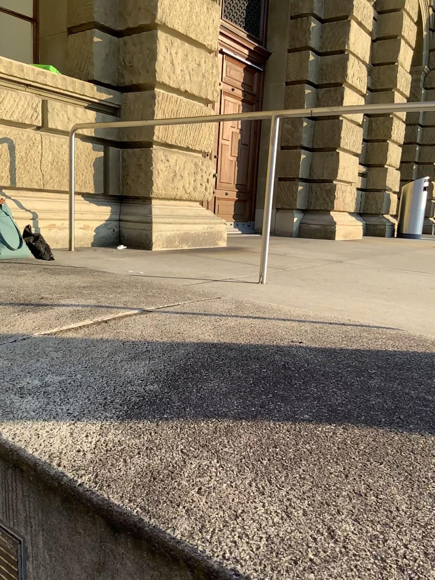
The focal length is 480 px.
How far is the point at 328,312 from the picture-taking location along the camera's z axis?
6.82 ft

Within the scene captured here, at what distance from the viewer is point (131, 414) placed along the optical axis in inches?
37.5

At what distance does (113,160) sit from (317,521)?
4493 millimetres

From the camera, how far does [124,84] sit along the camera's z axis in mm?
4617

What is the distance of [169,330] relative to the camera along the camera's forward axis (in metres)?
1.53

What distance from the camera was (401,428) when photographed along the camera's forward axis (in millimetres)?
930

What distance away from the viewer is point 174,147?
4738 mm

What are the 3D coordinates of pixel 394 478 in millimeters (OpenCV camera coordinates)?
(282, 309, 764)

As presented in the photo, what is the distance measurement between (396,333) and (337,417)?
89 cm

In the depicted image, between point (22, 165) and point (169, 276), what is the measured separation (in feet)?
6.20

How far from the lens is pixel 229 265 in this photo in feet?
12.3

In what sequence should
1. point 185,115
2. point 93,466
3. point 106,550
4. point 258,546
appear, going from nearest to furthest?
1. point 258,546
2. point 93,466
3. point 106,550
4. point 185,115

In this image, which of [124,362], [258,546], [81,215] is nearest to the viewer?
[258,546]

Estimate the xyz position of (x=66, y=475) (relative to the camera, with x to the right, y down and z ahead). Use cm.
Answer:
(-24, 30, 76)

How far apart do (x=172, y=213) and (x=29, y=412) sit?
3.82 metres

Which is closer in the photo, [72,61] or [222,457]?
[222,457]

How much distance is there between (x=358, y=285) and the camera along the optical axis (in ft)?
10.3

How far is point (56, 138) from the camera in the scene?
414cm

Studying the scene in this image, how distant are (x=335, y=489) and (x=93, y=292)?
1.53 metres

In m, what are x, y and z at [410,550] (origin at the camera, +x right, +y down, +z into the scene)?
(0.25, 0.34, 0.61)

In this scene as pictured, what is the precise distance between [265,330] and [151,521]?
1011 mm

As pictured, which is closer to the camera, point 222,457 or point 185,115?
point 222,457

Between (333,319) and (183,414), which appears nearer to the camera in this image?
(183,414)
